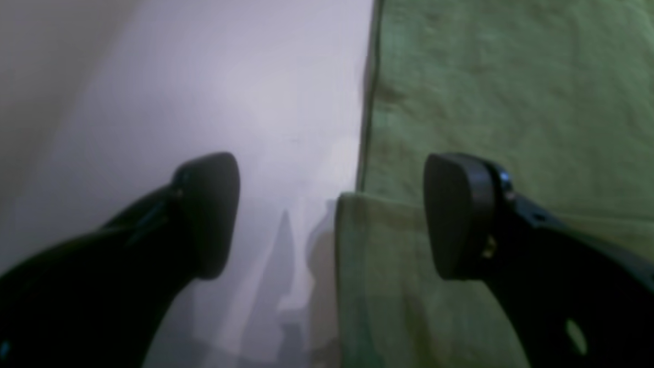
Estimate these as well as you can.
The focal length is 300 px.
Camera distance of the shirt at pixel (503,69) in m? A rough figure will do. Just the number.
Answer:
0.19
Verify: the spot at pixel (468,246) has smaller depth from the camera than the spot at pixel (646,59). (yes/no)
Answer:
yes
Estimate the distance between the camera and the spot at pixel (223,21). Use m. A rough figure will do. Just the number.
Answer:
0.19
